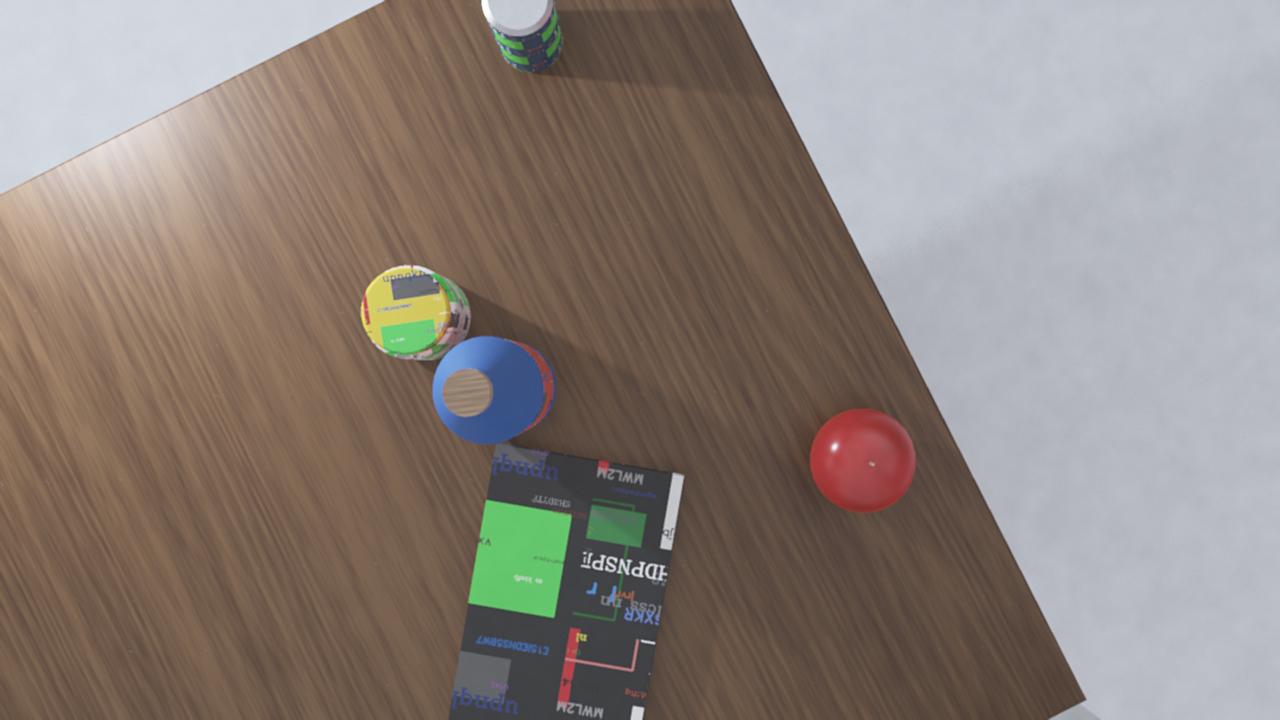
Question: which one closer to camera, the bottle at pixel (493, 389) or the can at pixel (525, 32)?
Answer: The bottle is nearer.

Question: which one closer to camera, the jar at pixel (415, 313) or the point at (1168, 126)?
Answer: The jar at pixel (415, 313) is nearer.

Question: which one closer to camera, the point at (617, 689) or the point at (790, 19)?
Answer: The point at (617, 689) is nearer.

Question: which one closer to camera, the point at (195, 67) or the point at (570, 68)?
Answer: The point at (570, 68) is nearer.

Question: If I'm looking through this camera, how far away is the point at (532, 465)?
Answer: It's roughly 114.3 cm from the lens.

Question: Find the depth of the point at (609, 547).
Answer: Somewhere near 114.2 cm.

